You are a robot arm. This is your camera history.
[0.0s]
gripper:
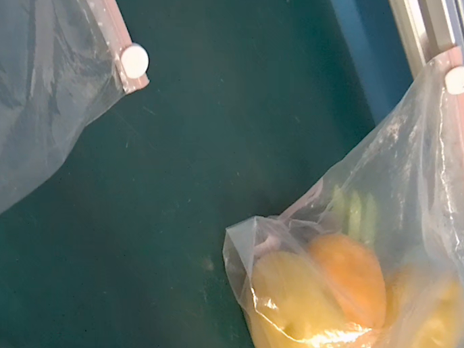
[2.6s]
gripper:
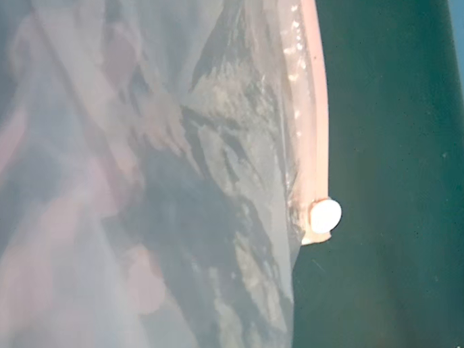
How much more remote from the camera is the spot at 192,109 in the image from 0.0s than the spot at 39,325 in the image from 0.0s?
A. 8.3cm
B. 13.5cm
A

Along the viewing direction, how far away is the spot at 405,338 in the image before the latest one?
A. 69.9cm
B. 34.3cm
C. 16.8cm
B

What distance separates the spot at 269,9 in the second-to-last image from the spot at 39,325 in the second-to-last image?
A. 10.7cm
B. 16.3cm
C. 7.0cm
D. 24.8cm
D

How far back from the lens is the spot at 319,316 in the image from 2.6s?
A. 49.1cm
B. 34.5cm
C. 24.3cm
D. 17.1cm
C

